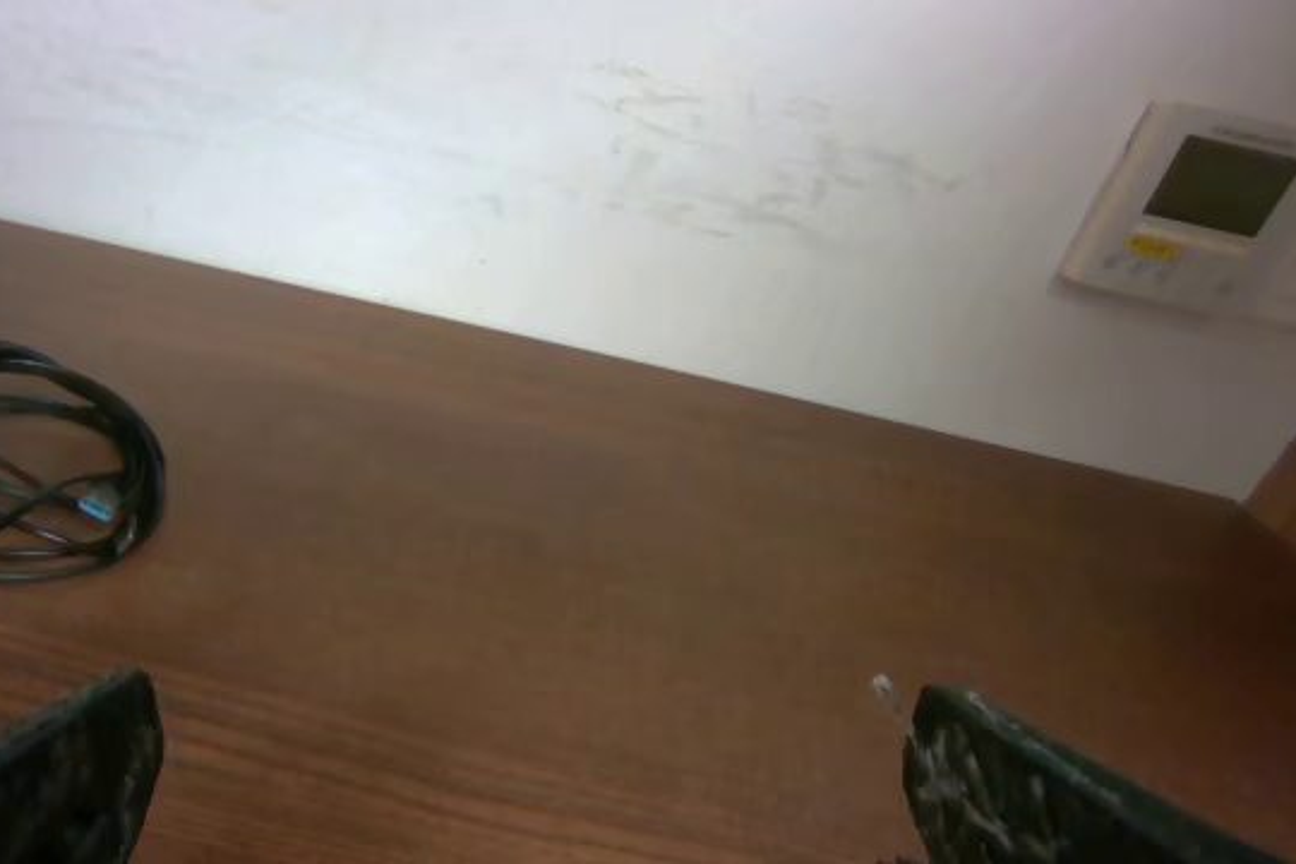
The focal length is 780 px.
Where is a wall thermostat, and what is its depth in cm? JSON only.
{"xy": [1196, 231], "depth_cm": 53.8}
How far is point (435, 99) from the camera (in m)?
0.555
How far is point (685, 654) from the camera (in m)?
0.352
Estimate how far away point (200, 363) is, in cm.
48.8
